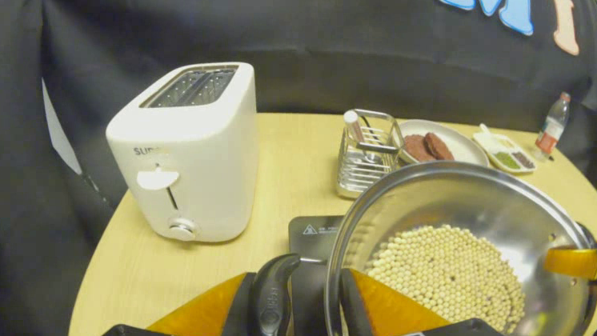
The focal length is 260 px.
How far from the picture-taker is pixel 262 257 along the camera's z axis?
32.9 cm

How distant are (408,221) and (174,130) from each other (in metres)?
0.24

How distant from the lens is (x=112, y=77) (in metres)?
0.47

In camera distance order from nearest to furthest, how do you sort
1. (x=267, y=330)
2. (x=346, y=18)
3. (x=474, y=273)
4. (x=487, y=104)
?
(x=267, y=330)
(x=474, y=273)
(x=346, y=18)
(x=487, y=104)

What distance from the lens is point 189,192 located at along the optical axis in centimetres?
25.6

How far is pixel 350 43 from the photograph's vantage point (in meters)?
0.49

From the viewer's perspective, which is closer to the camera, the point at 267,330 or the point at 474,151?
the point at 267,330

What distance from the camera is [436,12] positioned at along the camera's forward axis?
427mm

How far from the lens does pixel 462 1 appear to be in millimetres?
393

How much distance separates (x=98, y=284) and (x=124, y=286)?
0.163ft

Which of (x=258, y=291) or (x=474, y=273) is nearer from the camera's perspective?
(x=258, y=291)

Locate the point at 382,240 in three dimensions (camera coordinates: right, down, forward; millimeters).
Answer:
(78, 76, 219)

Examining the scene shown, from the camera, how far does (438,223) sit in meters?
0.24

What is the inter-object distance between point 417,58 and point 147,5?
2.067 ft

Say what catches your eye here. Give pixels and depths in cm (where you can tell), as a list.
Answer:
- white toaster (188, 152): 22.4 cm
- wooden worktop (292, 152): 52.9 cm
- wire rack (364, 152)
- steel pot (484, 224): 22.6 cm
- black induction cooktop (314, 236)

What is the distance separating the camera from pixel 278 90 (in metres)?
0.57

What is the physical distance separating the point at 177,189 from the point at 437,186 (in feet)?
0.88

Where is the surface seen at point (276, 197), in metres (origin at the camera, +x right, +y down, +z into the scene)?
(-0.037, 0.057, 0.433)
